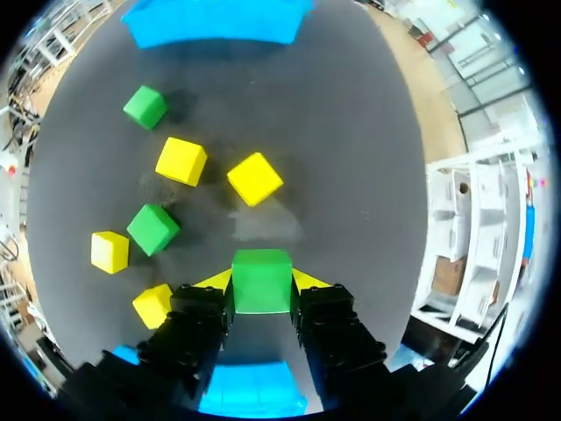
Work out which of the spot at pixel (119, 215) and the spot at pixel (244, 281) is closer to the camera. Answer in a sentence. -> I'd say the spot at pixel (244, 281).
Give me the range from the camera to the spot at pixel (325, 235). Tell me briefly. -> Roughly 0.168m from the viewpoint.
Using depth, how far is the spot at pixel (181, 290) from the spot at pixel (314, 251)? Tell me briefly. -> roughly 0.125m
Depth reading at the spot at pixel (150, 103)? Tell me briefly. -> Approximately 0.124m.
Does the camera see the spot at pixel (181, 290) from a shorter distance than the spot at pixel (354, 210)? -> yes
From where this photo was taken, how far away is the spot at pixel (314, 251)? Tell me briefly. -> Maybe 0.166m.
